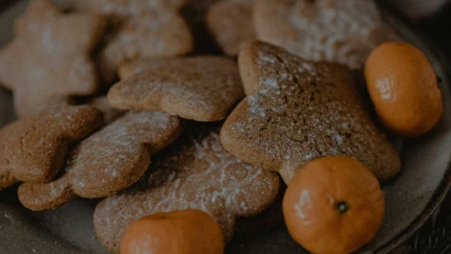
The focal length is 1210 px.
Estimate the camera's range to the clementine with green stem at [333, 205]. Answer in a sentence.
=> The depth of the clementine with green stem at [333, 205] is 47.4 centimeters.
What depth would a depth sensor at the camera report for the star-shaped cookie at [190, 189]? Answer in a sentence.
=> The depth of the star-shaped cookie at [190, 189] is 50.5 centimeters.
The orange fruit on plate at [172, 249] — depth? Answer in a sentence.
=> The range from the camera to the orange fruit on plate at [172, 249] is 46.8 centimeters.
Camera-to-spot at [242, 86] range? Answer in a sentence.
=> Looking through the camera, the spot at [242, 86] is about 53.2 centimeters away.
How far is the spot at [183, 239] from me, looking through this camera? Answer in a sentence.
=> The range from the camera to the spot at [183, 239] is 47.0 centimeters.
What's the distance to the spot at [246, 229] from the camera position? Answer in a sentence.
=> From the viewpoint of this photo, the spot at [246, 229] is 51.1 centimeters away.
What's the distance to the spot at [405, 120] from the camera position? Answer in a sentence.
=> The camera sees the spot at [405, 120] at a depth of 52.8 centimeters.
